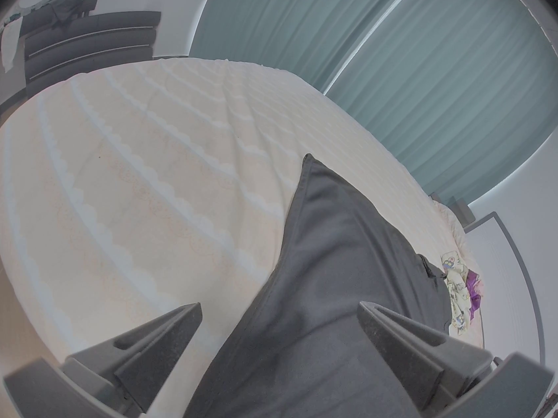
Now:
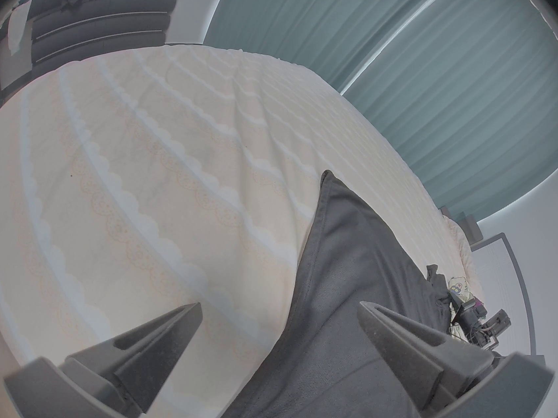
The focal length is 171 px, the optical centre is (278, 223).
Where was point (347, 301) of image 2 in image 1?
[332, 253]
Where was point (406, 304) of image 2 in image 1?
[393, 266]
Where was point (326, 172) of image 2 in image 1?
[307, 155]
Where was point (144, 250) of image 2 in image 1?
[164, 204]
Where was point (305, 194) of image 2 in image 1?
[289, 171]
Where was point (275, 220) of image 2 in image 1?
[264, 187]
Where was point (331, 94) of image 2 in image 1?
[313, 94]
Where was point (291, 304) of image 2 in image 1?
[281, 248]
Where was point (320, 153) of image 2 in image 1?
[301, 142]
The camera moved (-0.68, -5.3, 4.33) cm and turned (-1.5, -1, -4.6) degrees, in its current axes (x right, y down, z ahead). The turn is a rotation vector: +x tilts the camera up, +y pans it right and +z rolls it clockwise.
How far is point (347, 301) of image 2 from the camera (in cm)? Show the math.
Match in image 1: (332, 253)
Lens distortion: too large to triangulate
Estimated depth: about 18.2 cm
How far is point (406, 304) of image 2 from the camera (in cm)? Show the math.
Match in image 1: (393, 266)
Lens distortion: too large to triangulate
Estimated depth: about 24.5 cm
